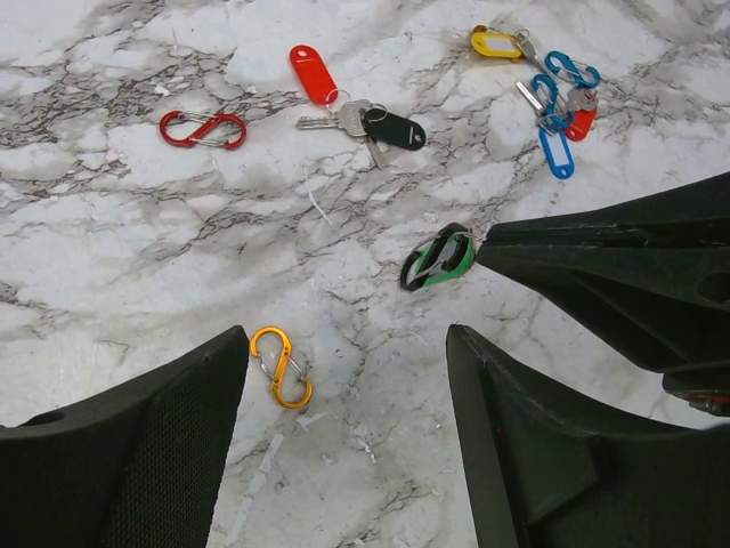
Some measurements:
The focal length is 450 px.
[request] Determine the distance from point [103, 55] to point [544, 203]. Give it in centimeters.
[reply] 31.9 cm
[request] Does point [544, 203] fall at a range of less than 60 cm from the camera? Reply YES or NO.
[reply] YES
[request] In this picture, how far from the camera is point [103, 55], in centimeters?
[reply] 27.2 cm
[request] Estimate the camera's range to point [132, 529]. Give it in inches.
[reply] 2.9 in
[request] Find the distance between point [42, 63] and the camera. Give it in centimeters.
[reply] 26.1 cm
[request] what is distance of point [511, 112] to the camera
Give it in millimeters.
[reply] 354 mm
